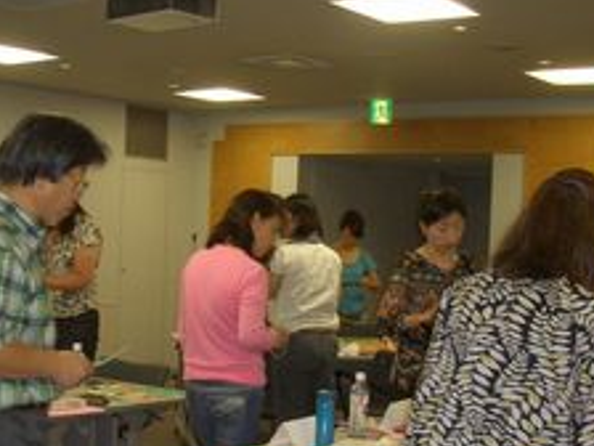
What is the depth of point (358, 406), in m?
3.70
